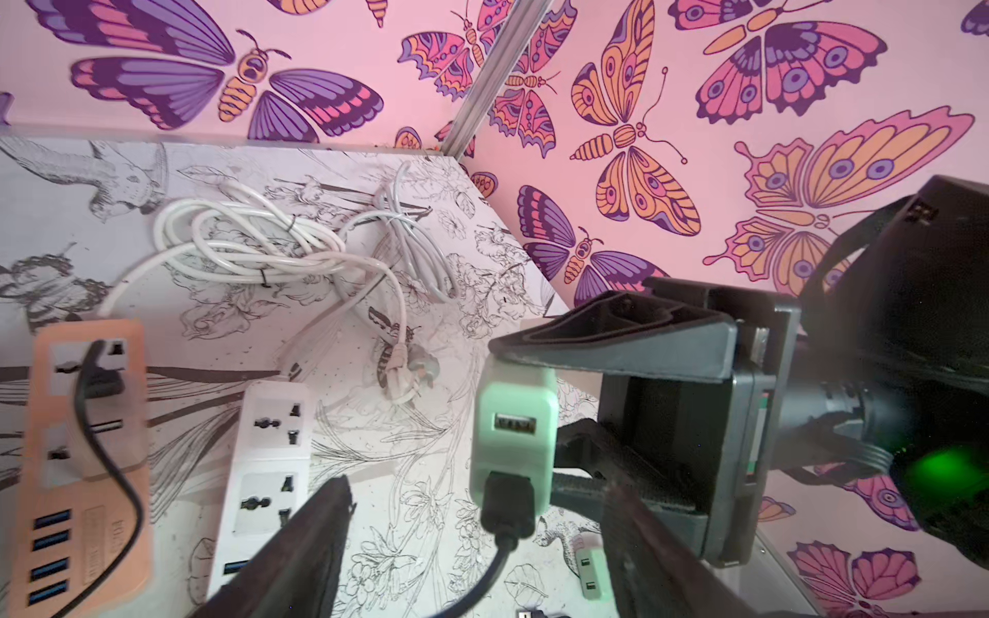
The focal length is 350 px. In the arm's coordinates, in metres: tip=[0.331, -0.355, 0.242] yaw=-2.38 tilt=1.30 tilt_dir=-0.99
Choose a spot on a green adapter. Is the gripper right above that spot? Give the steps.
Green adapter: at (513, 427)
Spot straight below the gripper: (298, 598)
Offset right in the image ~ 0.007 m
Offset up in the image ~ 0.018 m
Image right, in the arm's axes = (cos(yaw), sin(yaw)) = (cos(-2.38), sin(-2.38)) = (-0.724, -0.690)
Image up, in the arm's axes = (-sin(yaw), cos(yaw)) = (0.690, -0.724)
Move = offset right * image right + offset up * image up = 0.007 * (-0.724, -0.690) + 0.018 * (0.690, -0.724) = (0.007, -0.018) m
Target = tip + move = (0.331, -0.355) + (0.007, -0.018) = (0.338, -0.373) m
Length of the move = sqrt(0.007**2 + (-0.018)**2) = 0.019 m
Lined up (within 0.02 m)? 0.019 < 0.02, so yes
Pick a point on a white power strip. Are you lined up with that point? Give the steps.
White power strip: at (268, 471)
Spot straight below the gripper: (298, 598)
Offset right in the image ~ -0.047 m
Offset up in the image ~ 0.059 m
Image right, in the arm's axes = (cos(yaw), sin(yaw)) = (cos(-2.38), sin(-2.38)) = (-0.724, -0.690)
Image up, in the arm's axes = (-sin(yaw), cos(yaw)) = (0.690, -0.724)
Move = offset right * image right + offset up * image up = -0.047 * (-0.724, -0.690) + 0.059 * (0.690, -0.724) = (0.075, -0.010) m
Target = tip + move = (0.331, -0.355) + (0.075, -0.010) = (0.406, -0.365) m
Length of the move = sqrt(0.075**2 + (-0.010)**2) = 0.076 m
Lined up (within 0.02 m)? 0.076 >= 0.02, so no
